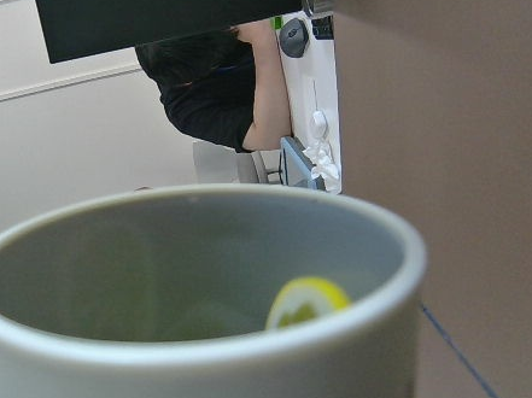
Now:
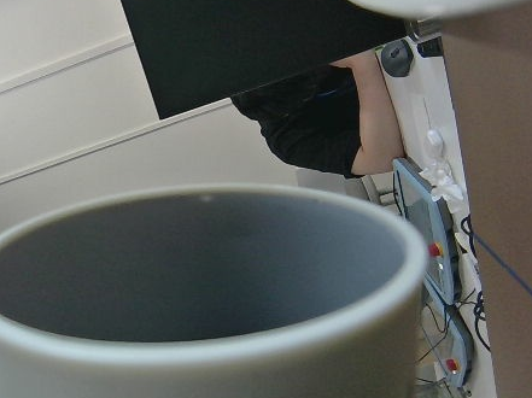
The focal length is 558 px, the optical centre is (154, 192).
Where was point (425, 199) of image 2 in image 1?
[306, 178]
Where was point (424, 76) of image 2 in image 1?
[315, 58]
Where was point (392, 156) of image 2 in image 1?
[281, 134]
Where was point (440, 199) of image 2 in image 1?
[319, 177]
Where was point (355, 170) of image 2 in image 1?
[246, 145]
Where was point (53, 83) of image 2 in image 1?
out of view
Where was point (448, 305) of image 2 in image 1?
hidden
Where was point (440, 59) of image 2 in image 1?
[331, 43]
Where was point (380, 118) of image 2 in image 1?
[273, 96]
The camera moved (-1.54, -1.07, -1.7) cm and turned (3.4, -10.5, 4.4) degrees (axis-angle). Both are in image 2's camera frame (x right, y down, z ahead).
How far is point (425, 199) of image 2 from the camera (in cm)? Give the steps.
In image 1: (306, 178)
Lens distortion: small
Corrected for the turn = (306, 178) rotated by (-3.4, 10.5, -4.4) degrees = (422, 195)
Shift in y = 195 - 199 = -4 px, too small to triangulate
Depth ≈ 117.6 cm
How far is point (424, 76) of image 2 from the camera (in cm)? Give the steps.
In image 1: (315, 58)
Lens distortion: small
Corrected for the turn = (315, 58) rotated by (-3.4, 10.5, -4.4) degrees = (420, 68)
Shift in y = 68 - 76 = -8 px, too small to triangulate
Depth ≈ 103.8 cm
